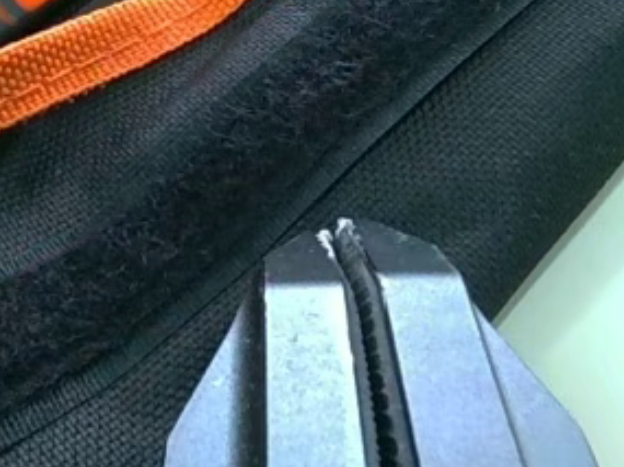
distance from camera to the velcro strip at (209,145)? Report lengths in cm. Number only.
10.8

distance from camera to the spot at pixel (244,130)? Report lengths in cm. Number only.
10.9

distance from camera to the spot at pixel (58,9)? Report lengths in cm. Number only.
13.6

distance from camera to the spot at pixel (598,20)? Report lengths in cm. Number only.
11.8

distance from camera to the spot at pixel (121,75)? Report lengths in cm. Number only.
11.9

